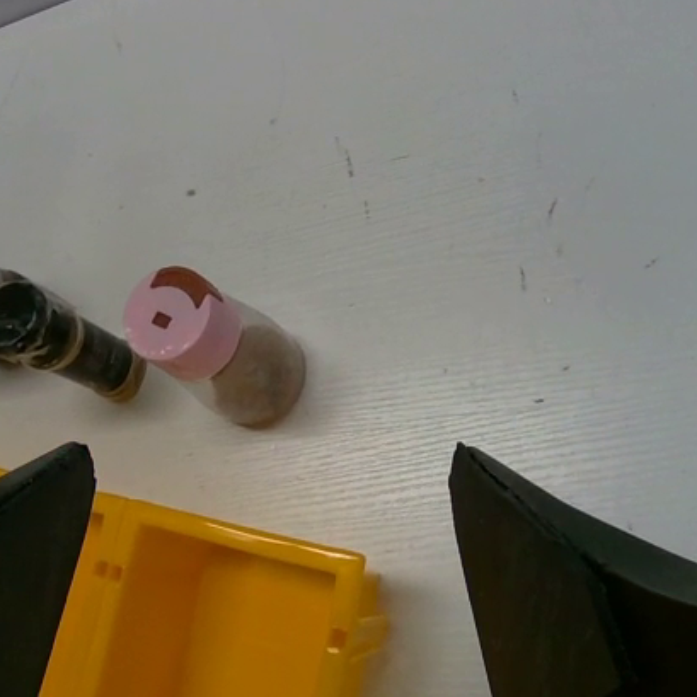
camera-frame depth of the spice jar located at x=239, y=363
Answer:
33.3cm
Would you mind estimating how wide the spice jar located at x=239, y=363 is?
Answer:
4.9cm
